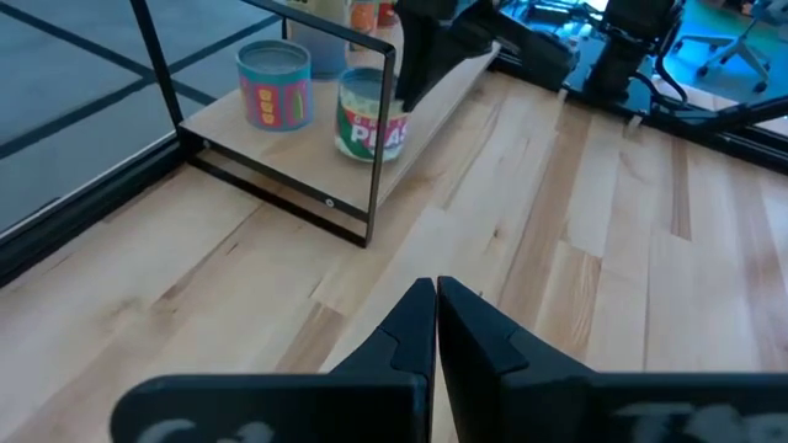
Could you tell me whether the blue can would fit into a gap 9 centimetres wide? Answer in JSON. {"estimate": true}
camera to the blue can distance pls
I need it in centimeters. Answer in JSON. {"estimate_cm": 33.6}
